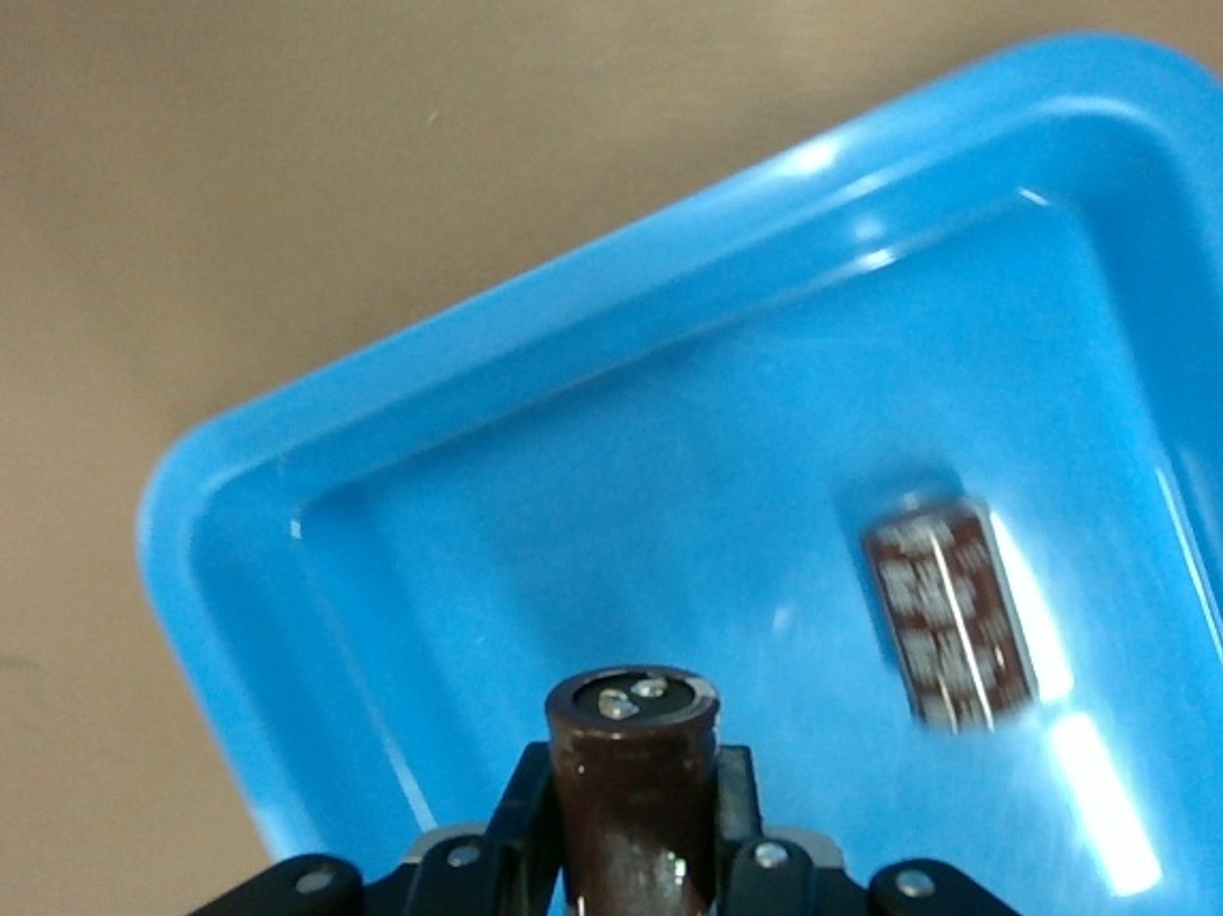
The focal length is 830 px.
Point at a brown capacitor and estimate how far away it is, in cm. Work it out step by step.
Position in the image: (631, 740)
Endpoints: (561, 839), (714, 839)
Size in the image = 714 - 561 = 153 px
Physical size ~ 2.5 cm
Distance = focal length * physical size / size in the image = 830 * 2.5 / 153 = 13.6 cm
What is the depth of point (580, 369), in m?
0.202
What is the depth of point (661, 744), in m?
0.126
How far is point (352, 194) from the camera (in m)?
0.211
